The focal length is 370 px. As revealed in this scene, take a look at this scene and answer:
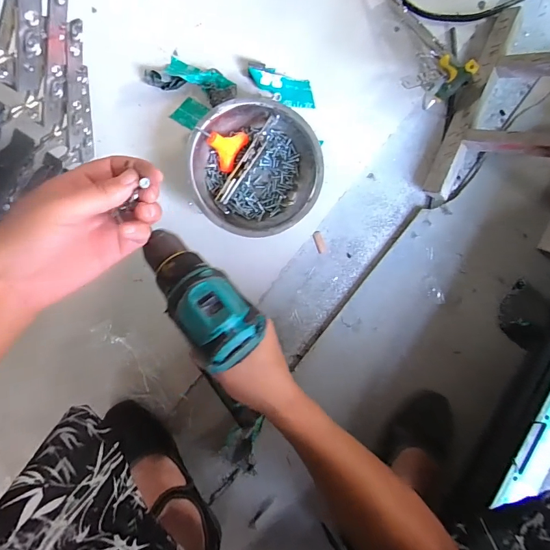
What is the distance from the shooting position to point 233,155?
0.51 meters

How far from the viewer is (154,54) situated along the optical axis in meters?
0.51

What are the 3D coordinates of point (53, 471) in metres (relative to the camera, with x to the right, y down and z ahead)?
(-0.147, 0.128, 0.263)

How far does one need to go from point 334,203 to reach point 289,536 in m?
0.50

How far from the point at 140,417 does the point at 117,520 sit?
264 mm

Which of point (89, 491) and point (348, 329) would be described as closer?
point (89, 491)

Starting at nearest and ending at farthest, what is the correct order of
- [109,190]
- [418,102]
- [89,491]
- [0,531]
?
[0,531]
[109,190]
[89,491]
[418,102]

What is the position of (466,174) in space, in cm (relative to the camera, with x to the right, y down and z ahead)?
(30.8, -16.4, 57.4)

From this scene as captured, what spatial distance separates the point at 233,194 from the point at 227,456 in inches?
15.50

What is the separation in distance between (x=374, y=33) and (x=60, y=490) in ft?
2.14

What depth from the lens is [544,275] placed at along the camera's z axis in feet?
1.96

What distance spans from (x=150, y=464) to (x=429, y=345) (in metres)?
0.44

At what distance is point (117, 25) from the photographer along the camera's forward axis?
1.624 ft

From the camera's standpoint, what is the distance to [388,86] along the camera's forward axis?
0.55m

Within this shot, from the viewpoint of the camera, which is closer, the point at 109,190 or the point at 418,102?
the point at 109,190

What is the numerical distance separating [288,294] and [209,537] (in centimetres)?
33.9

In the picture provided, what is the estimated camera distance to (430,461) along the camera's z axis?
556 mm

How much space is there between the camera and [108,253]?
0.29 meters

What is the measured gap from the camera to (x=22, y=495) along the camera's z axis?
23.8 centimetres

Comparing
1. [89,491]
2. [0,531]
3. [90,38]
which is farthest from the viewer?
[90,38]

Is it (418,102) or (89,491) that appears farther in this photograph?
(418,102)

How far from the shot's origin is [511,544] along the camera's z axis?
15.30 inches

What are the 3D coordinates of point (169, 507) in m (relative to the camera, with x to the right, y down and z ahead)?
(-0.131, 0.284, 0.495)
